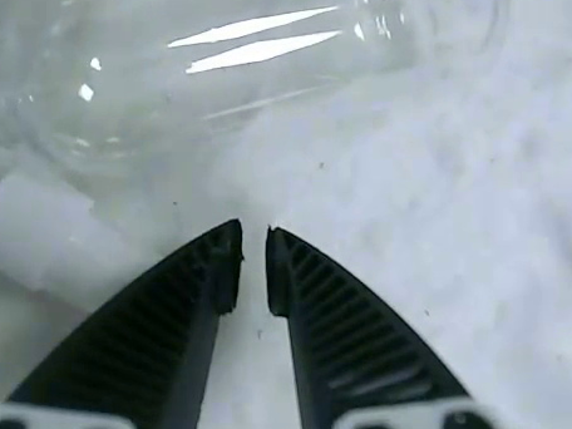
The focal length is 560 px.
The distance between the lens and the spot at pixel [168, 97] is 0.149m.
From the viewpoint of this photo, the spot at pixel [356, 169] is 0.157m away.
The segment joining the spot at pixel [457, 139] and the spot at pixel [163, 60] has a length of 0.085m.
The z-distance from the camera to the spot at pixel [163, 60] is 0.148m.
The spot at pixel [208, 65] appears at a camera distance of 0.151m.
Looking through the camera, the spot at pixel [457, 139] is about 0.161m away.
Along the camera's viewing axis, the spot at pixel [242, 301] is 0.152m out.
The distance from the spot at pixel [147, 111] to the spot at pixel [242, 301] is 0.056m.
